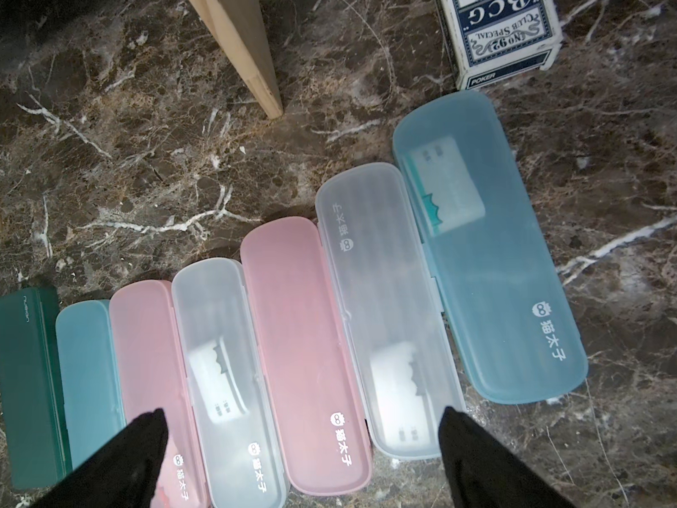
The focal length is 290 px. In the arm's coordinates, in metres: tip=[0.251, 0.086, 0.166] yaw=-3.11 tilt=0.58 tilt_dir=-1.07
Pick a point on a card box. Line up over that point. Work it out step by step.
Card box: pixel (499, 39)
Going straight down, the gripper lands at: (350, 336)
Error right in the image ≈ 0.109 m
Error up in the image ≈ 0.211 m
Image right, in the arm's axes = (cos(yaw), sin(yaw)) = (cos(-3.11), sin(-3.11)) = (-1.000, -0.032)
Image up, in the arm's axes = (-sin(yaw), cos(yaw)) = (0.032, -1.000)
Move = error right * image right + error up * image up = 0.109 * (-1.000, -0.032) + 0.211 * (0.032, -1.000) = (-0.102, -0.214) m
New position = tip + move = (0.251, 0.086) + (-0.102, -0.214) = (0.149, -0.128) m
Distance to move = sqrt((-0.102)^2 + (-0.214)^2) = 0.237 m
Lined up before moving (within 0.02 m)? 0.237 >= 0.02, so no
